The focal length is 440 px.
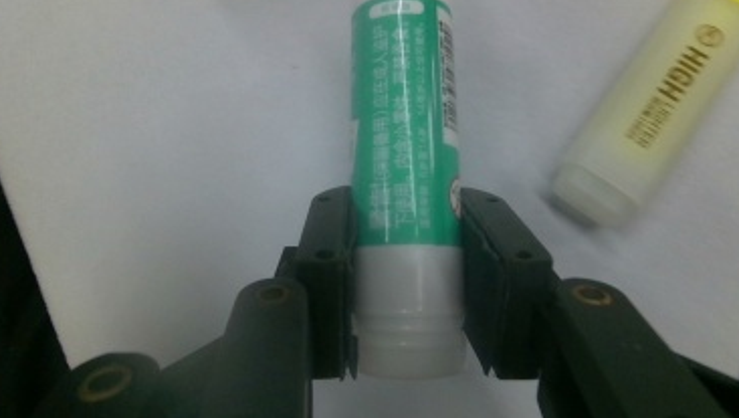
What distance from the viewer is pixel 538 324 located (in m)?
0.072

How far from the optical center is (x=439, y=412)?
0.405 ft

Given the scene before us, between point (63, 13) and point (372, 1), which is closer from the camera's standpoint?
point (372, 1)

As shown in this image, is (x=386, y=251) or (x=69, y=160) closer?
(x=386, y=251)

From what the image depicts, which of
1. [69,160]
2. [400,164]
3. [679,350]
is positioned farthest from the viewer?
[69,160]

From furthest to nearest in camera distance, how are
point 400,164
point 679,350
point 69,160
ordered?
point 69,160 > point 679,350 > point 400,164

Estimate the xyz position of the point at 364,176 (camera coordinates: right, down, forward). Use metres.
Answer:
(-0.001, -0.006, 0.083)

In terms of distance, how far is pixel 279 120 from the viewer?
14.3 centimetres

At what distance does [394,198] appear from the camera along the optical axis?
0.079m

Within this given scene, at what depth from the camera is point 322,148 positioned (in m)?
0.140

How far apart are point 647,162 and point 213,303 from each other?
0.131 metres

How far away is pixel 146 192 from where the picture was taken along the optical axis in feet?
0.460

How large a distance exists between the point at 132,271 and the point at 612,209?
0.144 meters

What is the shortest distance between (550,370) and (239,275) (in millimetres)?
94

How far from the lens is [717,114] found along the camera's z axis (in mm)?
137

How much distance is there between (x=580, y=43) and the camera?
0.471 feet

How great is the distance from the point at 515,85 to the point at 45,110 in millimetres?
160

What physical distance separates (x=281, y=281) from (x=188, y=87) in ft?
0.341

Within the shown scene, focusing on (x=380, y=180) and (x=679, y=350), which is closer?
(x=380, y=180)

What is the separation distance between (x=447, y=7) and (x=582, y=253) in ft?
0.271

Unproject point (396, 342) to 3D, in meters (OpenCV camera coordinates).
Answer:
(0.005, 0.024, 0.080)

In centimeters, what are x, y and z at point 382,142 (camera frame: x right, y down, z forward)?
(0.2, -1.2, 8.1)

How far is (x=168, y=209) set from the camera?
0.455 ft
